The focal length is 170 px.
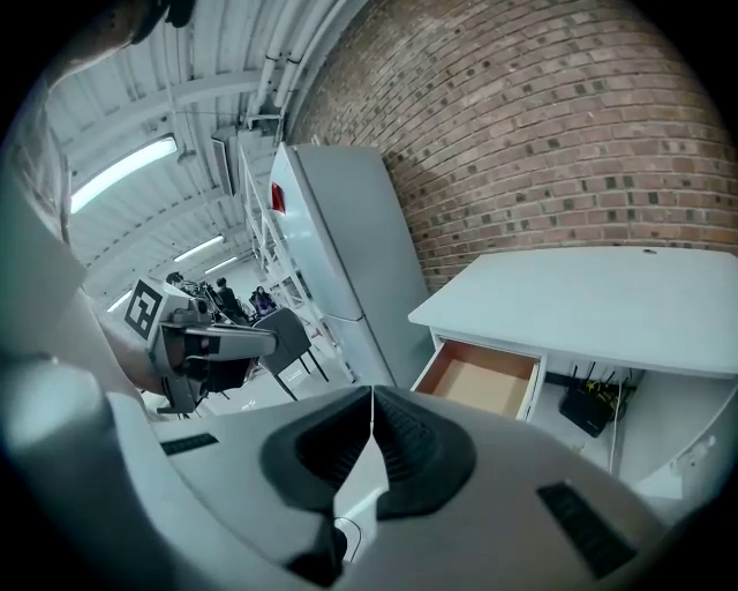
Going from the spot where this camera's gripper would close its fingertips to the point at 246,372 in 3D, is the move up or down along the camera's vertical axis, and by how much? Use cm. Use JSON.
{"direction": "down", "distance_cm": 4.6}

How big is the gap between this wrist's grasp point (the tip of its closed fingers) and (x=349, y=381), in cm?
154.8

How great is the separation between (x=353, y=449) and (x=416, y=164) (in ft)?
3.822

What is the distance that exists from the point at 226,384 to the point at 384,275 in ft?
2.692

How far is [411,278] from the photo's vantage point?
1043 millimetres

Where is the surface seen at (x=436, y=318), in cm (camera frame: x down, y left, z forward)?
(4.9, -18.7, 45.5)

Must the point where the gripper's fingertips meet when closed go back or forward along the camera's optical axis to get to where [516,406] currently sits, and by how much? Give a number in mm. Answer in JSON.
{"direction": "forward", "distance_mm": 238}

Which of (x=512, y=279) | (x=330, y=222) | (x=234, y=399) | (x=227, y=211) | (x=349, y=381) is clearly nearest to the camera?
(x=512, y=279)

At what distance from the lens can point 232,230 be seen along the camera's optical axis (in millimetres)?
3934

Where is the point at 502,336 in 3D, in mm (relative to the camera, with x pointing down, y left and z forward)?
(74, -271, 297)

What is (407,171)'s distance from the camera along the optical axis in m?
0.886

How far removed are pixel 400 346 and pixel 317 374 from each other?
1.179 meters

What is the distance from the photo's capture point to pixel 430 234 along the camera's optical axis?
996 mm

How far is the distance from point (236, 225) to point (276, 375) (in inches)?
190.89

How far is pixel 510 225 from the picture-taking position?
24.91 inches

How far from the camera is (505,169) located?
0.524 metres

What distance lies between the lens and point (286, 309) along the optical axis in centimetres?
124.8

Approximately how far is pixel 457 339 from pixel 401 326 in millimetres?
514

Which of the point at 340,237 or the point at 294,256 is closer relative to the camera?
the point at 340,237

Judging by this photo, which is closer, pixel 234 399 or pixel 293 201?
pixel 293 201

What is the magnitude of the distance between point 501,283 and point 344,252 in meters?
0.633

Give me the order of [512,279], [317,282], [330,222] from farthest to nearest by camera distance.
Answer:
[317,282] > [330,222] > [512,279]

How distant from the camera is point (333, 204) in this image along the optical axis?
0.729 metres

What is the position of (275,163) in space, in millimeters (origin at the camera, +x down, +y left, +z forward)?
(-681, 463, 672)

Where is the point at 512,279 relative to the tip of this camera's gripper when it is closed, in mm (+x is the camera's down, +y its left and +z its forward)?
(-119, -476, 361)

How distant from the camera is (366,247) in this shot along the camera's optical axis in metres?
0.840
